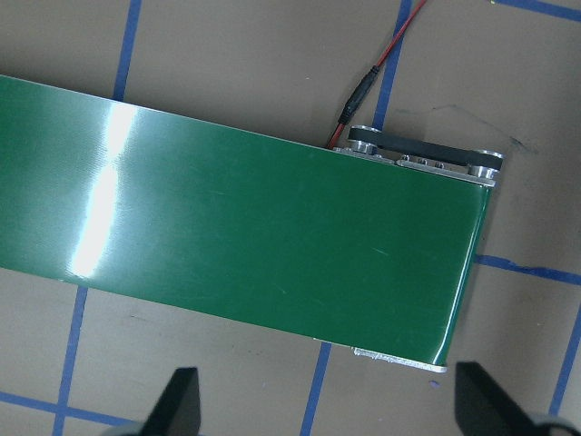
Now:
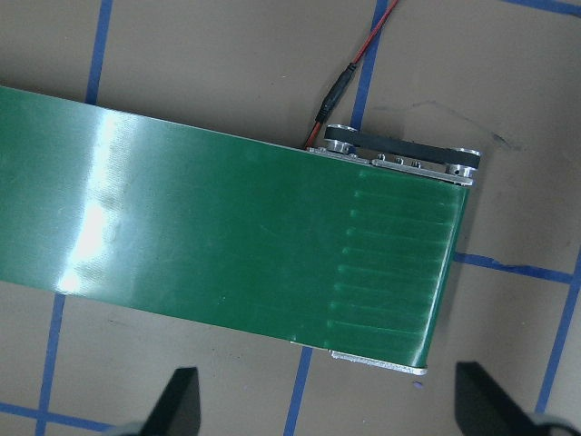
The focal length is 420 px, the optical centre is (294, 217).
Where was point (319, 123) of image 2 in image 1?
[341, 124]
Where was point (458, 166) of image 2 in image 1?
[481, 168]
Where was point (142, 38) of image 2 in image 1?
[169, 39]
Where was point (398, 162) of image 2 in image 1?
[423, 162]
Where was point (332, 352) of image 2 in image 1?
[355, 349]
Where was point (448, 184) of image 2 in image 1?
[471, 185]
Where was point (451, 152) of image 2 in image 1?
[474, 154]
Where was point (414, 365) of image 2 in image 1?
[434, 363]
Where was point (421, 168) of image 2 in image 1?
[445, 169]
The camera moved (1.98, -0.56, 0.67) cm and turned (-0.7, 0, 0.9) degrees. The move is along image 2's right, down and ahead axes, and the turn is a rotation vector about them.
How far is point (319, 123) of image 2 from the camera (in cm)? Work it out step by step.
Match in image 1: (341, 124)
Lens distortion: small
Without the rotation = (341, 124) rotated by (0.7, 0, -0.9) degrees = (340, 118)
Shift in x = 340 - 319 = 21 px
Pixels from centre = 340 - 294 = 46 px
Depth = (focal length * move right - pixels from centre * move ahead) / shift = (420 * 1.98 - 46 * 0.67) / 21 = (831.6 - 30.82) / 21 = 800.78 / 21 = 38.1 cm
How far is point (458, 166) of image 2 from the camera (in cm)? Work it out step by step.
Match in image 1: (481, 168)
Lens distortion: small
Without the rotation = (481, 168) rotated by (0.7, 0, -0.9) degrees = (480, 160)
Shift in x = 480 - 458 = 22 px
Pixels from centre = 480 - 294 = 186 px
Depth = (focal length * move right - pixels from centre * move ahead) / shift = (420 * 1.98 - 186 * 0.67) / 22 = (831.6 - 124.62) / 22 = 706.98 / 22 = 32.1 cm
